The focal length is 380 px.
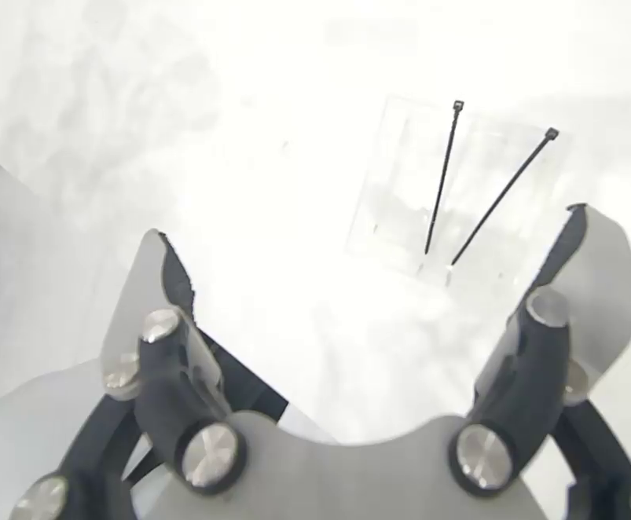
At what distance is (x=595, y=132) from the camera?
0.17 m

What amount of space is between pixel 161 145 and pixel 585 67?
1.024ft

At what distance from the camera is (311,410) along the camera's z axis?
11.77 inches

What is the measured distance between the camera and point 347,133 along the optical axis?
232mm

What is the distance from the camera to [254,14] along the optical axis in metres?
0.24

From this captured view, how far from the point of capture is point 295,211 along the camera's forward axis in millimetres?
264

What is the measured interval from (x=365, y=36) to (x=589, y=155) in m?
0.15

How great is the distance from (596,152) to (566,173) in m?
0.02

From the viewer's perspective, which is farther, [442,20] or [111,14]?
[111,14]

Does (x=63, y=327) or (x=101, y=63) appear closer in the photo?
(x=101, y=63)

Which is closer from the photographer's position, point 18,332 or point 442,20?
point 442,20

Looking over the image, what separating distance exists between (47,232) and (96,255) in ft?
0.99

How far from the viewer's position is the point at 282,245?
275 mm

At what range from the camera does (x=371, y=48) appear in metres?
0.21

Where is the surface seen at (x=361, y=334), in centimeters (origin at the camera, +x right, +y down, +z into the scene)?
(3.7, 5.1, 26.2)

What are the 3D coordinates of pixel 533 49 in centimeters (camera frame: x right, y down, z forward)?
(12.2, -11.7, 17.0)

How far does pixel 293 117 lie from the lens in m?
0.25
